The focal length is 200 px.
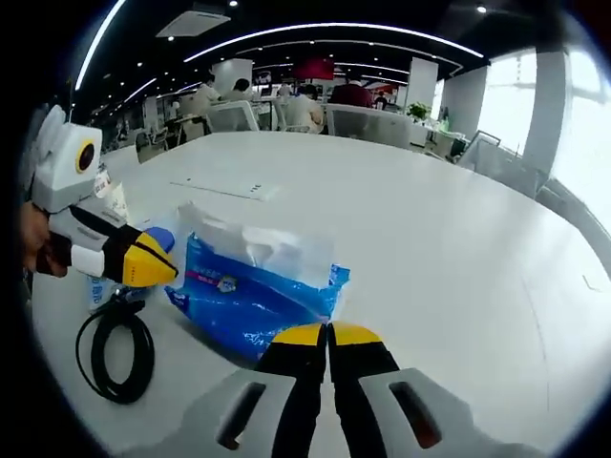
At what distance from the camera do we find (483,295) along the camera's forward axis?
187 millimetres

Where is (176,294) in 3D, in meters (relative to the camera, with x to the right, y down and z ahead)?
(-0.123, 0.052, 0.132)

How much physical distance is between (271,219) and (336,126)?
0.870 m

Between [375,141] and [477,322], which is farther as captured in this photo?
[375,141]

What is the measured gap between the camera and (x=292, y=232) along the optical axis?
261 millimetres

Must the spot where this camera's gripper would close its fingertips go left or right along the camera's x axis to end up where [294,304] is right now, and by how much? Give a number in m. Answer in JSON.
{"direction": "left", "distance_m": 0.031}

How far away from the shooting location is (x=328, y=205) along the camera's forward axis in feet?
1.060

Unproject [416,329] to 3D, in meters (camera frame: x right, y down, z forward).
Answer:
(0.089, 0.091, 0.159)

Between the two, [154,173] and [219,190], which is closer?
[219,190]

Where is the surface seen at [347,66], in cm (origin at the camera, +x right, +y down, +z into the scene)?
(65.3, -439.1, 398.2)

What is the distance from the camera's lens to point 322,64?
91.77 inches

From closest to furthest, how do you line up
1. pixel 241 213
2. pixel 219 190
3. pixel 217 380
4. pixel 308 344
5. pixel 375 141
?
pixel 308 344 → pixel 217 380 → pixel 241 213 → pixel 219 190 → pixel 375 141

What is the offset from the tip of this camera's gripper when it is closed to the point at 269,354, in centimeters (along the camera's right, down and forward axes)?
(-3.3, -0.4, -5.6)

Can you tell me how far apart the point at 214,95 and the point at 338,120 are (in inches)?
110.70

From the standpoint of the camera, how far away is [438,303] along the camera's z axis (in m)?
0.182

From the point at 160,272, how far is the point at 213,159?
49.9cm

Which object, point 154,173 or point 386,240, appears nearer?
point 386,240

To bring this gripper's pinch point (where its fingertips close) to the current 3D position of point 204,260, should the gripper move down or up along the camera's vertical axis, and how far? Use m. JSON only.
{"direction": "up", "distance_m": 0.031}

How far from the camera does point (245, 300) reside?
13.8 centimetres

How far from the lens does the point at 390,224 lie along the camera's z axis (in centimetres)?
29.2

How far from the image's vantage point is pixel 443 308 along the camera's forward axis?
6.94 inches

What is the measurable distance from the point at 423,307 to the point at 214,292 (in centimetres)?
19.5

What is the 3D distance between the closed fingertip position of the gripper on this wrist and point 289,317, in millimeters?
36

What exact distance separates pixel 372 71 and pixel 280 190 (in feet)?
18.608

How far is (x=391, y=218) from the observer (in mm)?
305

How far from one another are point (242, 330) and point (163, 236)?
0.196m

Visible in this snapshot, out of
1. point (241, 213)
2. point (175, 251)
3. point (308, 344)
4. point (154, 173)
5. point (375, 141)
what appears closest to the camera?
point (308, 344)
